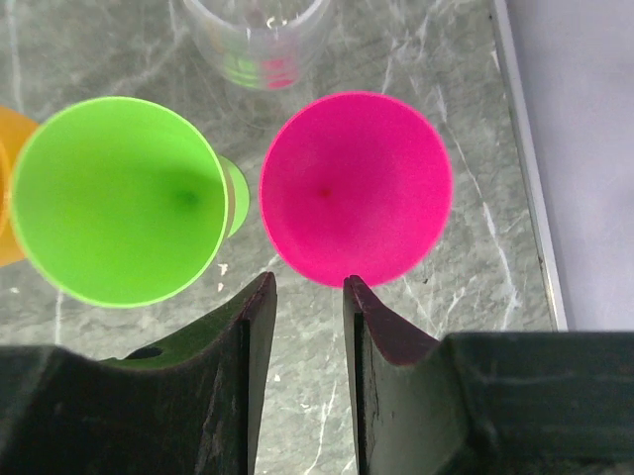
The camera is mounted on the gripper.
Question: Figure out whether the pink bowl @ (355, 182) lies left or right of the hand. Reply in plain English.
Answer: Right, as far as I can tell.

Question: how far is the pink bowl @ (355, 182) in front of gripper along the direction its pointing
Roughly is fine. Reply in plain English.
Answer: Approx. 86 mm.

